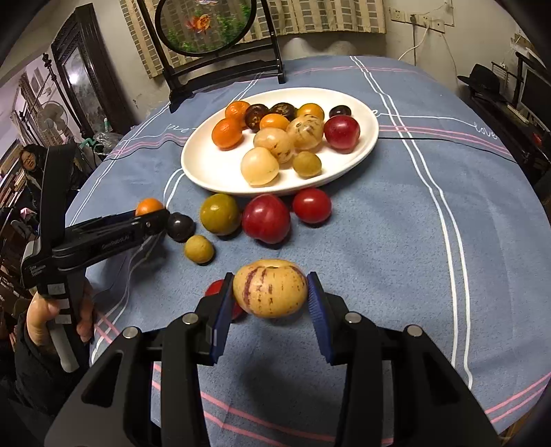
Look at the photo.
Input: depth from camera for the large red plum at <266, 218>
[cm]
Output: 15 centimetres
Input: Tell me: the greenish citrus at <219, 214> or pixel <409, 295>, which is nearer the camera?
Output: pixel <409, 295>
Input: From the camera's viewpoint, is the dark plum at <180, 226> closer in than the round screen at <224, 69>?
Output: yes
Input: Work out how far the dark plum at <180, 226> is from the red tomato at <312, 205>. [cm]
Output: 13 centimetres
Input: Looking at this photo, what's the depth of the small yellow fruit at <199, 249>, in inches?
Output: 7 inches
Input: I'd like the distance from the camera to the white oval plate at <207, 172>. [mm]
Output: 247 millimetres
